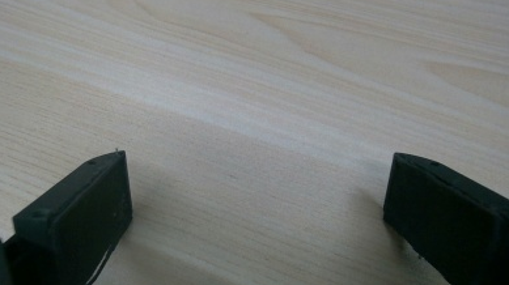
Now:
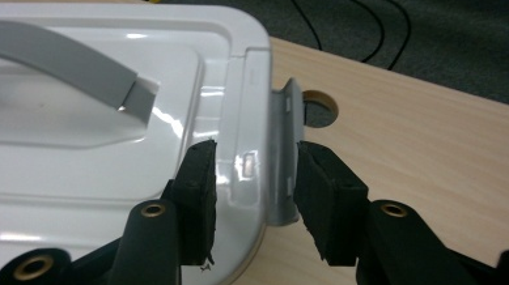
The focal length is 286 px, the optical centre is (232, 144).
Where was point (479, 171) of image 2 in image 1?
out of view
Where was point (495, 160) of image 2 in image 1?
out of view
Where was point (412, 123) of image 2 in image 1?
out of view
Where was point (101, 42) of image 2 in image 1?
out of view
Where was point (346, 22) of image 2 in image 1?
out of view
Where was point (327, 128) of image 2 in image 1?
out of view
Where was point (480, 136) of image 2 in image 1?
out of view
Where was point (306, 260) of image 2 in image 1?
out of view
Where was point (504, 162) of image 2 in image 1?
out of view
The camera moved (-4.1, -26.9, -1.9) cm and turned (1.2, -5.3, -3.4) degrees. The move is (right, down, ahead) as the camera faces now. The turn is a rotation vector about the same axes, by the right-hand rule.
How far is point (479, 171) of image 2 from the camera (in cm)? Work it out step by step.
Same point in image 1: out of view, so can't triangulate
Estimated depth ≈ 25.8 cm
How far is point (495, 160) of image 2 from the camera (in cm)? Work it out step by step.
Same point in image 1: out of view, so can't triangulate
Estimated depth ≈ 26.3 cm
